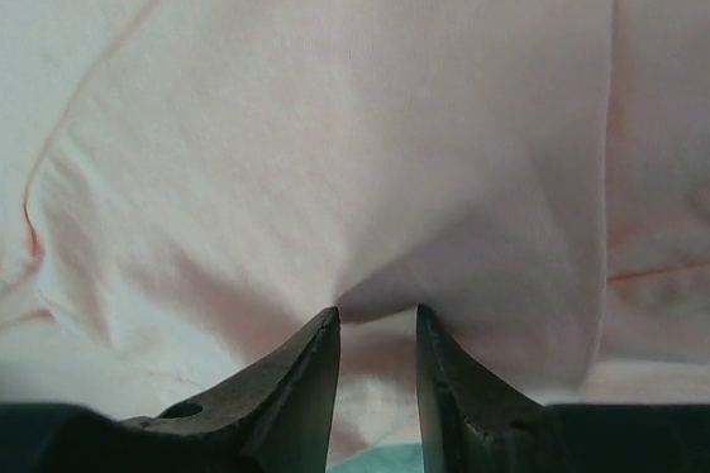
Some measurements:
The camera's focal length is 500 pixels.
**I need the approach-axis distance from the fingertips to the cloth near (x=528, y=147).**
12mm

**From the wrist camera, does the cloth near (x=528, y=147) show up left or right of the gripper?
A. left
B. right**
B

